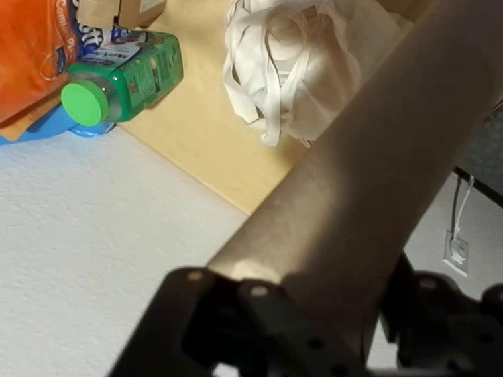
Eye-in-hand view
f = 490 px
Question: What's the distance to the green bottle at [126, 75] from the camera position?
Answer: Maybe 63.5 cm.

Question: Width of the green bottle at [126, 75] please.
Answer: Close to 10.5 cm.

